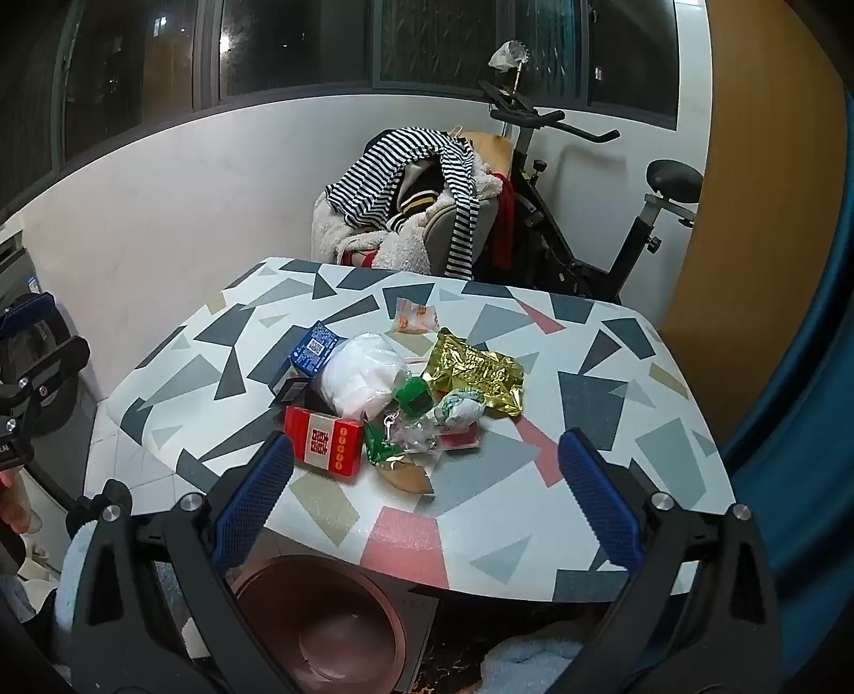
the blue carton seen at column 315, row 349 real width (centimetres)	4.3
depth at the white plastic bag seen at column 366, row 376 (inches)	14.2
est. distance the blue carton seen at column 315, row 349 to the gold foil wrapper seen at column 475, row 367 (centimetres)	20.1
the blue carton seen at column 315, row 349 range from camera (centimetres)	39.0
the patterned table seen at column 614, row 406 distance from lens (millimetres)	402
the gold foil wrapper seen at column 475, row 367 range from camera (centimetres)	41.1
